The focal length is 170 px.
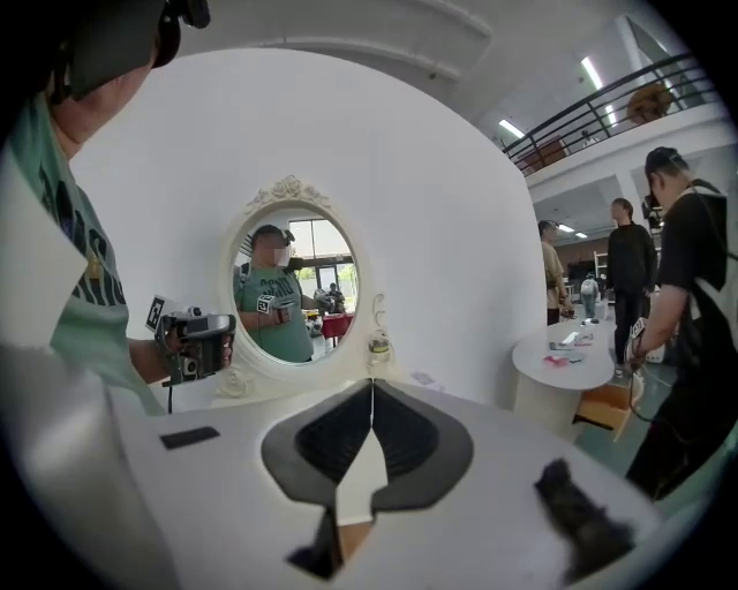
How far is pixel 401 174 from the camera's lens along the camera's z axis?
0.669 metres

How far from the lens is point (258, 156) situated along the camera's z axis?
502mm

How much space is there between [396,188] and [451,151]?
1.733 ft

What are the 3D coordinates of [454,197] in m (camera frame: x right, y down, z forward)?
(0.418, -0.490, 0.757)

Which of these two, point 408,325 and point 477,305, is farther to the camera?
point 477,305

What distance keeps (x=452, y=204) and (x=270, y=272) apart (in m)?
0.857

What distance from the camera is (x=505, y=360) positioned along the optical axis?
893mm

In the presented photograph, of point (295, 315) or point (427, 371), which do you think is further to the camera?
point (427, 371)

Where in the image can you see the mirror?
[292, 288]

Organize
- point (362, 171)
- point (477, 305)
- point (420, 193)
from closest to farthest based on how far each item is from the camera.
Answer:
point (362, 171), point (420, 193), point (477, 305)

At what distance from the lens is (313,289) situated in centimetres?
60.5

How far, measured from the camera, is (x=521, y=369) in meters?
0.641

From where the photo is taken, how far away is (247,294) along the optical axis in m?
0.534

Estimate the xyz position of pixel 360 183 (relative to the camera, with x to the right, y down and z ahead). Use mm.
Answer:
(-43, -436, 612)

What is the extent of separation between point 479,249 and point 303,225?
828mm

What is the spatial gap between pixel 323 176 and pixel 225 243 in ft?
1.399

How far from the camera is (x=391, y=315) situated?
0.645 metres

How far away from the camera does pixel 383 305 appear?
633mm
